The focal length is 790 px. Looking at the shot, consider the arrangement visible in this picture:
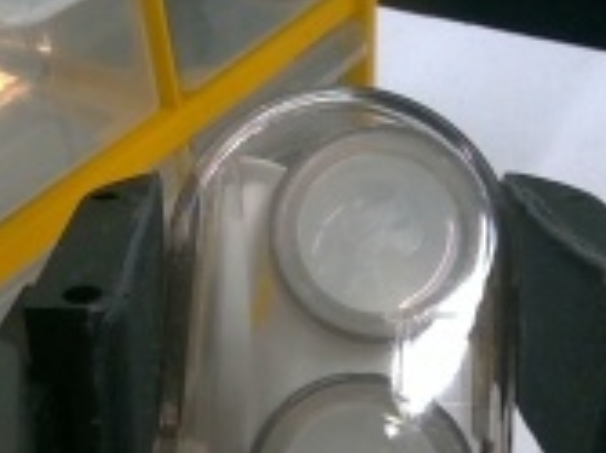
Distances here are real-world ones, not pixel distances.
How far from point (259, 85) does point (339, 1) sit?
0.064 metres

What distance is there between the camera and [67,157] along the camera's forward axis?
0.253 m

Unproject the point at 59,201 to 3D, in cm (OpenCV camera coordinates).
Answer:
(-7.7, -0.8, 25.0)

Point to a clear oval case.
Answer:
(332,364)

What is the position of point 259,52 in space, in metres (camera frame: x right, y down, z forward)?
(-0.017, -0.067, 0.316)

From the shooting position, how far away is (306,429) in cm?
8.8

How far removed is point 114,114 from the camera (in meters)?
0.266

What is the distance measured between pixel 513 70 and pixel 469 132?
3.48 inches

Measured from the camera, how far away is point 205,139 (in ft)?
0.988

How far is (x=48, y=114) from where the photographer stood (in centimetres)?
24.2

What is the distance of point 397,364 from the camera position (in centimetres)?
9.0

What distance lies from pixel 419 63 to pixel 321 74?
9.08 inches

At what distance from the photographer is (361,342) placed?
0.090m

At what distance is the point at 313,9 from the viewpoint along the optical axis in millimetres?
344

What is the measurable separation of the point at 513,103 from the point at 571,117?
38mm
